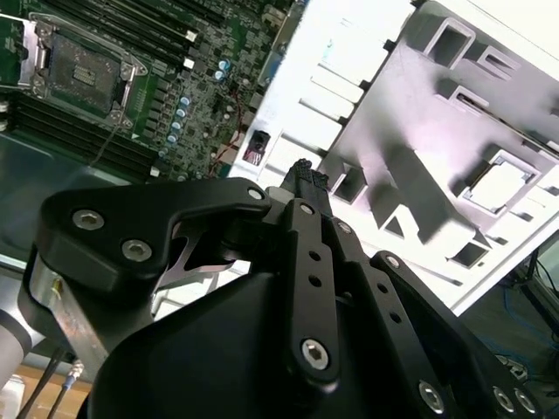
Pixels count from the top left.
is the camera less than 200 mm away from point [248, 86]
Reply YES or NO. NO
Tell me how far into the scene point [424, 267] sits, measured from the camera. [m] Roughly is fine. 0.45 m or so.
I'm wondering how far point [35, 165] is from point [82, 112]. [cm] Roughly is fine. About 7 cm.
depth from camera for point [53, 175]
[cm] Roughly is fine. Around 33 cm.
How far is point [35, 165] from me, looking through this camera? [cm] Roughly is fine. It's 33 cm away.
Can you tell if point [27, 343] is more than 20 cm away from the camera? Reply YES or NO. YES
